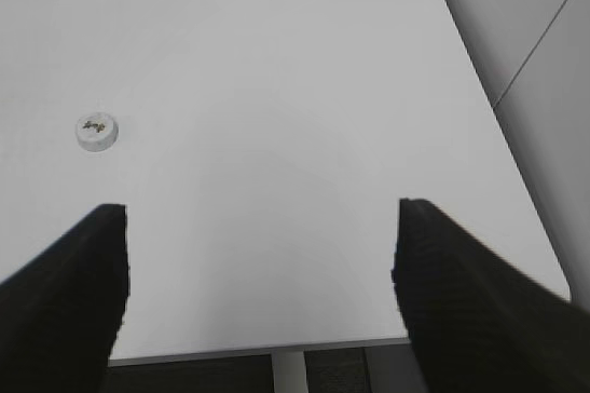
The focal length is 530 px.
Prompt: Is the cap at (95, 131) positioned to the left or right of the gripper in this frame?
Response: Left.

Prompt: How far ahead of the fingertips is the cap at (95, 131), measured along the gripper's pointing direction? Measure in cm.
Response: 26cm.

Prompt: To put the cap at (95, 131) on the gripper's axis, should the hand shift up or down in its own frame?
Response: Down.

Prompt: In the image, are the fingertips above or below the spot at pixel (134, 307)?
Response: Above.

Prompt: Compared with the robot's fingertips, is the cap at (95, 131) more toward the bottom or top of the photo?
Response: Top.

